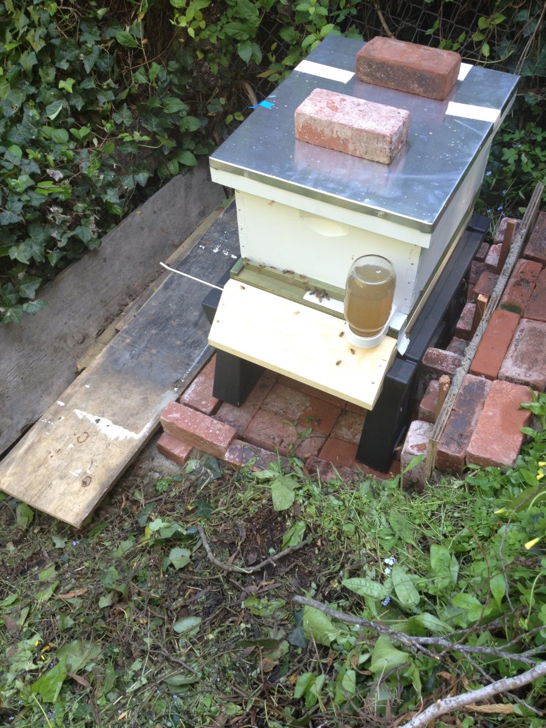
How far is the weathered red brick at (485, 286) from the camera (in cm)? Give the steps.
Edges: (488, 271), (476, 296)
Physical size ≈ 14.7 cm
Apparent size = √((488 − 476)² + (296 − 271)²) = 28 px
Focal length ≈ 590 px
Distance = focal length × physical size / apparent size = 590 × 14.7 / 28 = 309.8 cm
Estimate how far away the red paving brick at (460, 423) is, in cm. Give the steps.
Edges: (477, 376), (446, 471)
Physical size ≈ 40.2 cm
Apparent size = √((477 − 446)² + (471 − 376)²) = 100 px
Distance = focal length × physical size / apparent size = 590 × 40.2 / 100 = 237.2 cm
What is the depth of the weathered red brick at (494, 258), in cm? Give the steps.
Edges: (496, 244), (490, 271)
Physical size ≈ 15.3 cm
Apparent size = √((496 − 490)² + (271 − 244)²) = 28 px
Distance = focal length × physical size / apparent size = 590 × 15.3 / 28 = 322.4 cm
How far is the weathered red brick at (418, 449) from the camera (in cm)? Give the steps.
Edges: (418, 419), (408, 486)
Physical size ≈ 29.0 cm
Apparent size = √((418 − 408)² + (486 − 419)²) = 68 px
Distance = focal length × physical size / apparent size = 590 × 29.0 / 68 = 251.6 cm
